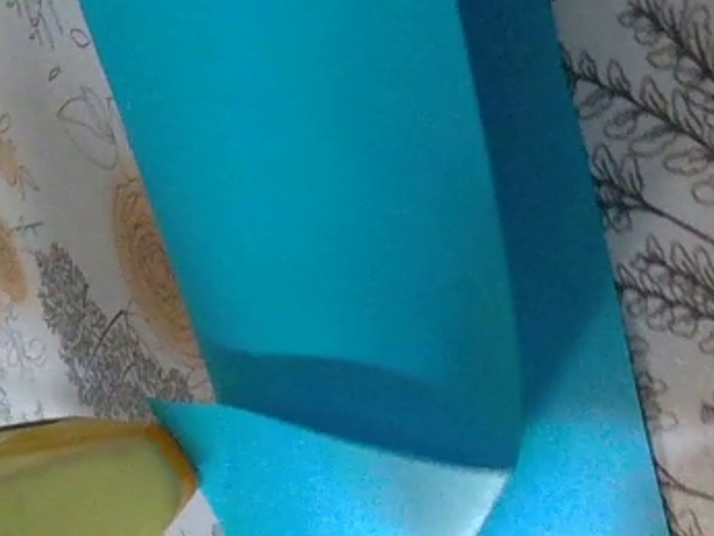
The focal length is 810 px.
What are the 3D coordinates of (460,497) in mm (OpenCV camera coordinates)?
(15, 33, 113)

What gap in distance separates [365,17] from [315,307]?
0.149 feet

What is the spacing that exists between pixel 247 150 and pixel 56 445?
63 millimetres

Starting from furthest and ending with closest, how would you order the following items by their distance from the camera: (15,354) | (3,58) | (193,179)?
(15,354) > (3,58) > (193,179)

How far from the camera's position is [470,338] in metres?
0.101

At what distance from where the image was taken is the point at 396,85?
0.097 metres

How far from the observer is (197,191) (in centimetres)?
14.0

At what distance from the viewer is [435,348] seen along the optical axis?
0.107 metres

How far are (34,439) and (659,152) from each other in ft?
0.408

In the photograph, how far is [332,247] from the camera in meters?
0.116

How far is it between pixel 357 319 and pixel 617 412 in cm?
4.2

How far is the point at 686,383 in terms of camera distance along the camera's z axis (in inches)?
3.21

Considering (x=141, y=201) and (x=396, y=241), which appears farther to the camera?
(x=141, y=201)

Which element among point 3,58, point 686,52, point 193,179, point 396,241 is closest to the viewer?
point 686,52

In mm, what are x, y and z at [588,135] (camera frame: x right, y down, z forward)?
(24, -14, 81)

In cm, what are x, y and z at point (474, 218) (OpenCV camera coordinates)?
(1.4, -0.6, 9.4)

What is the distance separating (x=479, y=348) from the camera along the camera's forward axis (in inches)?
3.96

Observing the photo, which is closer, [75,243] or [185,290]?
[185,290]

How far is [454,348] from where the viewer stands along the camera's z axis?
10.4 cm

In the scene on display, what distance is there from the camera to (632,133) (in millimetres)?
77

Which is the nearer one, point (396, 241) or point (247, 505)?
point (396, 241)

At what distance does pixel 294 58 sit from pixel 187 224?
5.0 cm

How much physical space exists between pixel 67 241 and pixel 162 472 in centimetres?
8.6
